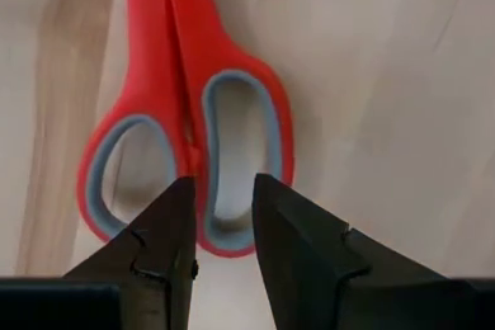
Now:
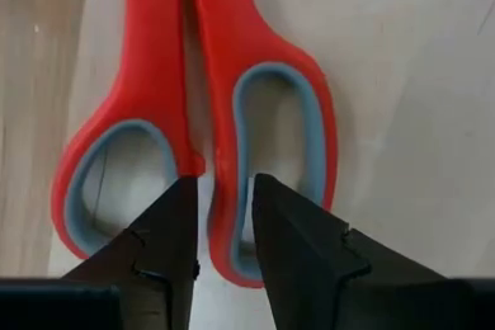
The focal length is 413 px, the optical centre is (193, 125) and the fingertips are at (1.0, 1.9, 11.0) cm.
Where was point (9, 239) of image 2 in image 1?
[44, 221]
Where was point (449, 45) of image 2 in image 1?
[406, 62]
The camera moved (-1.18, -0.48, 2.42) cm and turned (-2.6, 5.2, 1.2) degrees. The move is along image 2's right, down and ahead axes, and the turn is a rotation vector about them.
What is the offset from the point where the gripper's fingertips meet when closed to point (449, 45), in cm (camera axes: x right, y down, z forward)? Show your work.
Match in image 1: (406, 62)
Lens distortion: small
With the camera's turn undone = (406, 62) rotated by (2.6, -5.2, -1.2) degrees = (361, 42)
Disparity in x = 361 - 449 = -88 px
Pixels from centre = 361 - 193 = 168 px
Depth = (focal length * move right - pixels from centre * move ahead) / disparity = (413 * (-1.18) - 168 * 2.42) / (-88) = (-487.34 - 406.56) / (-88) = -893.9 / (-88) = 10.2 cm
Right of the camera = (x - centre x) * depth / focal length = (449 - 193) * 10.2 / 413 = 6.3 cm
Down from the camera = (y - centre y) * depth / focal length = (45 - 125) * 10.2 / 413 = -2.0 cm
Offset = (right, down, depth) - fingertips = (6.3, -2.0, 10.2) - (1.0, 1.9, 11.0) = (5.3, -3.9, -0.8) cm
Between the fingers? no
